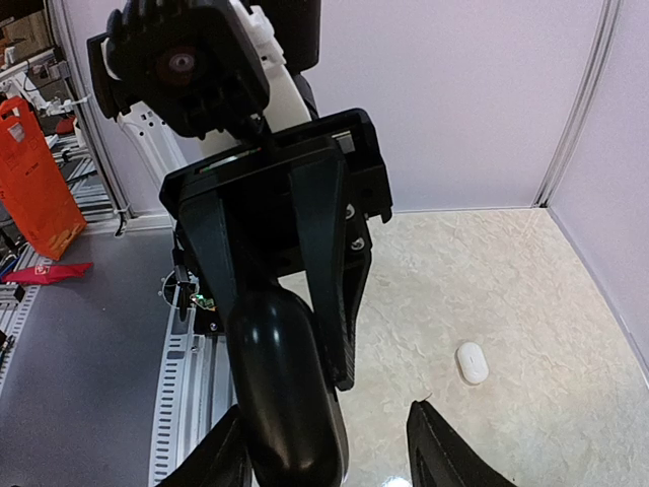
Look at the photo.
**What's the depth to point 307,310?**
9.8 cm.

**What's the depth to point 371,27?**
48.5 cm.

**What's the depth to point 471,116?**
61.6 cm.

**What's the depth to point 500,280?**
58.8 cm.

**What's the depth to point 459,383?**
45.4 cm.

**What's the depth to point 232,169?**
13.4 cm.

